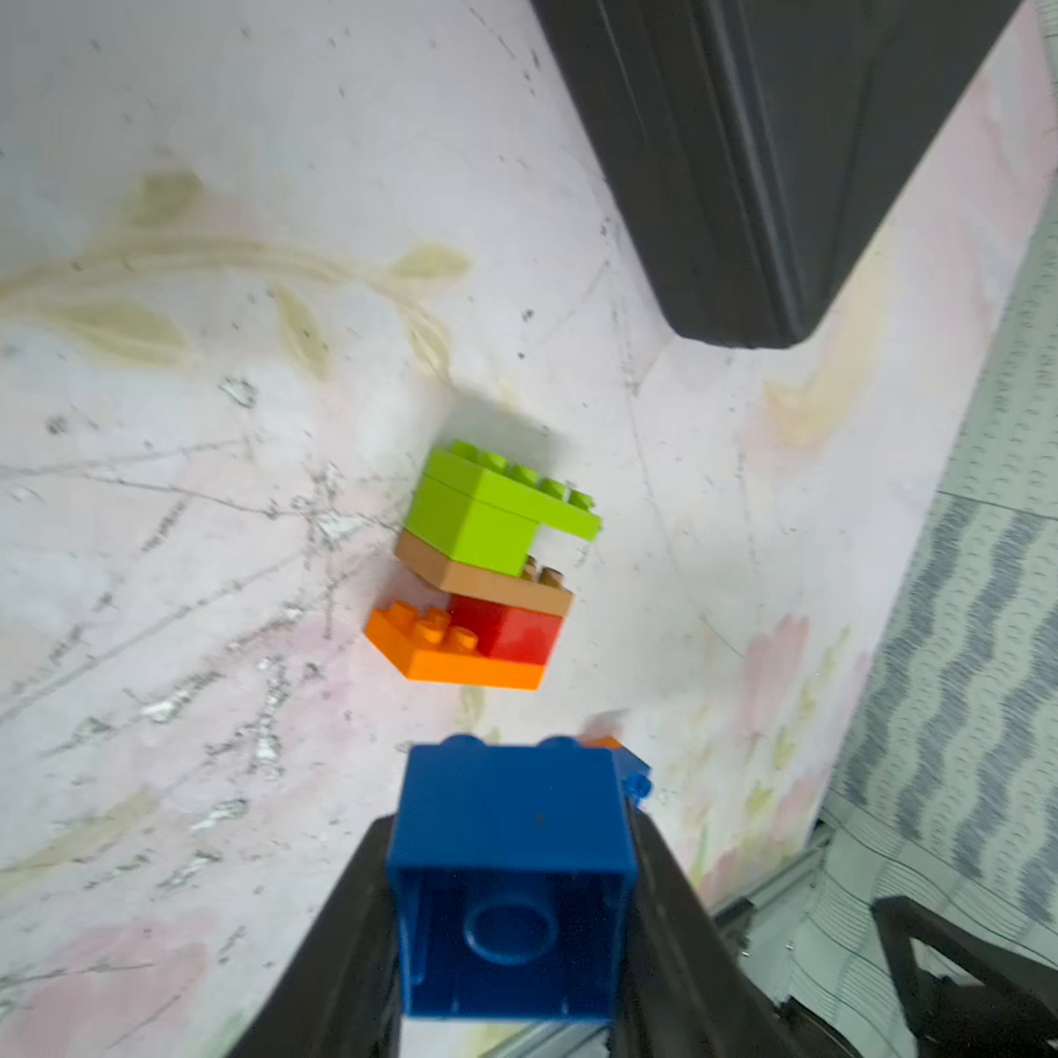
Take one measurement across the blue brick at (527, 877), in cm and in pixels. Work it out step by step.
Real size ≈ 3.2 cm
Endpoints: (388, 875), (633, 880)
Size in pixels = √((633 - 388)² + (880 - 875)²) = 245 px
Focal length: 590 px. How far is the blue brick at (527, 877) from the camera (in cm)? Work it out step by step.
Depth = focal length × real size / size in pixels = 590 × 3.2 / 245 = 7.7 cm
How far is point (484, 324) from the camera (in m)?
0.206
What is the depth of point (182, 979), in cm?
20.2
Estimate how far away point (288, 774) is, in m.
0.206
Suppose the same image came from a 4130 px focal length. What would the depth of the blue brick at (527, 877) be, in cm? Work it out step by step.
Depth = focal length × real size / size in pixels = 4130 × 3.2 / 245 = 53.9 cm
